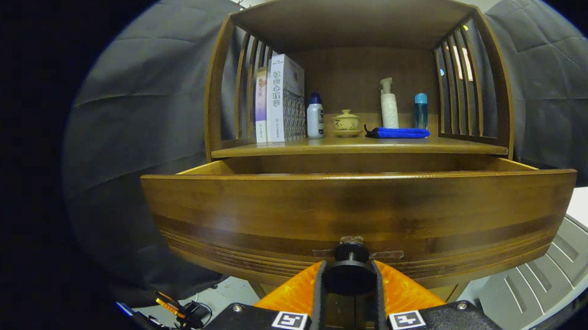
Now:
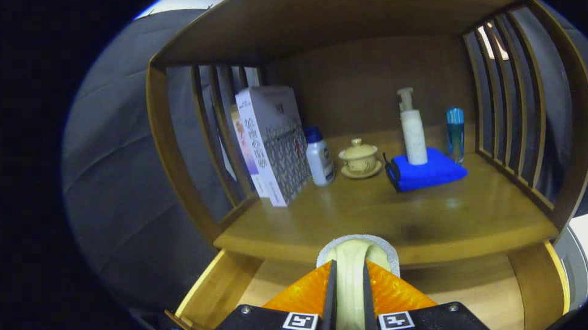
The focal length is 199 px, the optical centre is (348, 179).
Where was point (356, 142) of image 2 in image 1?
[345, 111]
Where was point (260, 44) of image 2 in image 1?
[294, 33]
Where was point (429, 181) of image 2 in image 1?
[400, 134]
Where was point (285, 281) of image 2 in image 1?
hidden
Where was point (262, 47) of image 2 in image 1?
[294, 36]
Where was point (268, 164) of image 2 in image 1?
[281, 104]
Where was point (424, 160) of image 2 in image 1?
[396, 127]
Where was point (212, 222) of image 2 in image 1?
[220, 139]
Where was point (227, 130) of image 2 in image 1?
[251, 83]
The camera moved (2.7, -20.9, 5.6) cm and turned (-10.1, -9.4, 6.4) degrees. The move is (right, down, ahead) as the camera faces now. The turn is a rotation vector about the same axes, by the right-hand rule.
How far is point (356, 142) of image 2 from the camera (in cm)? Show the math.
In image 1: (345, 111)
Lens distortion: too large to triangulate
Depth by eye ≈ 39.4 cm
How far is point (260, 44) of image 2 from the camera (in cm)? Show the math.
In image 1: (294, 33)
Lens distortion: too large to triangulate
Depth by eye ≈ 27.1 cm
